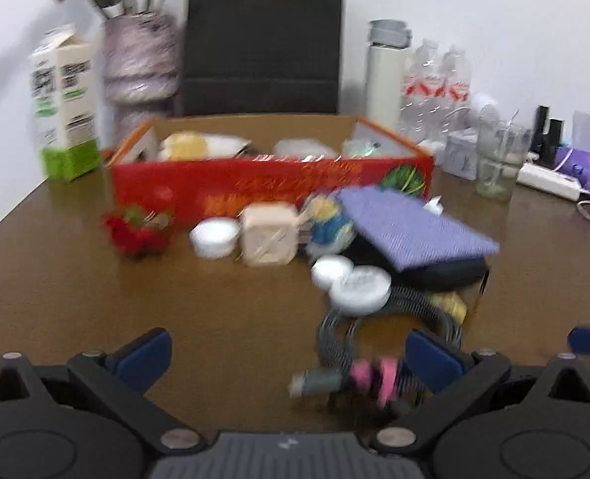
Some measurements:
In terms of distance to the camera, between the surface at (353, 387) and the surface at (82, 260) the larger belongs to the surface at (82, 260).
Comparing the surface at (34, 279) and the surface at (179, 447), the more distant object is the surface at (34, 279).
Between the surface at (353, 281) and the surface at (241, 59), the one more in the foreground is the surface at (353, 281).
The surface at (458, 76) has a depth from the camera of 644 mm.
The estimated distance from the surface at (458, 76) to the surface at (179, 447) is 777 mm.
